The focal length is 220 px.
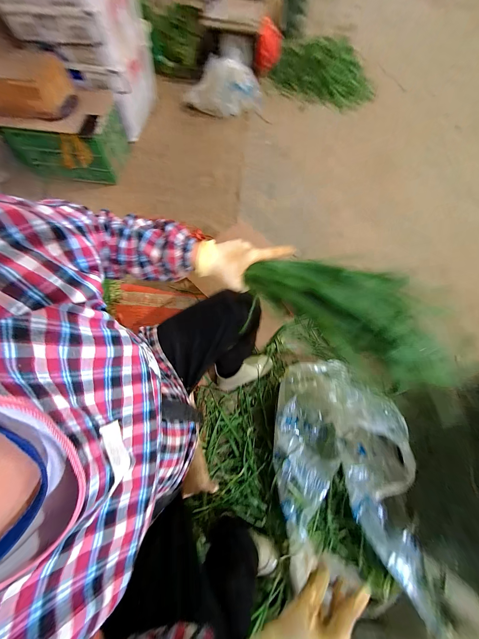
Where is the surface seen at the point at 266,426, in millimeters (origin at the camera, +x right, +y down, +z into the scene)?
(100, 392, 800)

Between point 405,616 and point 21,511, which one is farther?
point 405,616

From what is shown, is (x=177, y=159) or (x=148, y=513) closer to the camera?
(x=148, y=513)

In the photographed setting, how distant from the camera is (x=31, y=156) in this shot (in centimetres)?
118.5

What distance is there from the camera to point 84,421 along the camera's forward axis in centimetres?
19.3

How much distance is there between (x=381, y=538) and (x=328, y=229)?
1261 mm

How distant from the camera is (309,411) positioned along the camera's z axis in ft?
2.265

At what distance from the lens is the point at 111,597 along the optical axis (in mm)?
203

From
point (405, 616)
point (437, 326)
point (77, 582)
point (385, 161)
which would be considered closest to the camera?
point (77, 582)

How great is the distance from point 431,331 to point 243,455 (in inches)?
26.43

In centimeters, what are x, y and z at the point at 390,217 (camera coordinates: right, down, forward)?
(99.4, -67.3, 143.5)

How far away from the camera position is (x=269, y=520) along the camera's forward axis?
689mm

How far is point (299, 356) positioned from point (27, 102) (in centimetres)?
167.4

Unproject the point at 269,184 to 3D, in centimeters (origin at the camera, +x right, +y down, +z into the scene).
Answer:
(18.3, -82.9, 133.5)

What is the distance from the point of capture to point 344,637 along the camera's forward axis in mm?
258

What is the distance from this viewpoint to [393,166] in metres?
1.487

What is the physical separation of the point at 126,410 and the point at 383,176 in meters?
1.995

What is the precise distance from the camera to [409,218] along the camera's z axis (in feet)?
4.556

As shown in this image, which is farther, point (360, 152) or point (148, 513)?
point (360, 152)

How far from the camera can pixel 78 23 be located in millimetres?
967

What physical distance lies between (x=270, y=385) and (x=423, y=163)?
181.2 centimetres

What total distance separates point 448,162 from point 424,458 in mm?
1897

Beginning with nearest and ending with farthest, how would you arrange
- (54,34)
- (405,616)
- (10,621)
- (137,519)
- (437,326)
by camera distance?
(10,621), (137,519), (437,326), (405,616), (54,34)
